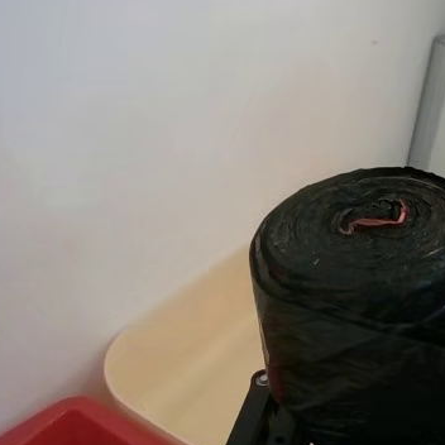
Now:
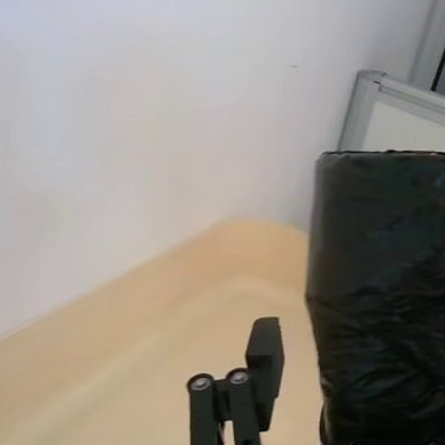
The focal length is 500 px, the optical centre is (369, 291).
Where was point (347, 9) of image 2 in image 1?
out of view
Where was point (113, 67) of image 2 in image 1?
[219, 67]
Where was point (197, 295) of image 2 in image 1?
hidden
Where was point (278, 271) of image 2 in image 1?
hidden
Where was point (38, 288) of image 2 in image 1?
[170, 266]
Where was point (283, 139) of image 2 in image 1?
[365, 112]
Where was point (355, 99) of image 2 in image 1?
[432, 64]
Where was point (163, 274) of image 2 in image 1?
hidden
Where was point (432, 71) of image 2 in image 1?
out of view
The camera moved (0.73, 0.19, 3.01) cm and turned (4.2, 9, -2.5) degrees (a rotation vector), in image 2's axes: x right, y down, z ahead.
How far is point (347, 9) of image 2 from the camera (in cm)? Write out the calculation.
Match in image 1: out of view, so can't triangulate
Depth by eye ≈ 53.3 cm
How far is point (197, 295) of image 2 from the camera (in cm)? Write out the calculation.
Match in image 1: hidden, so can't triangulate
Depth by eye ≈ 52.3 cm
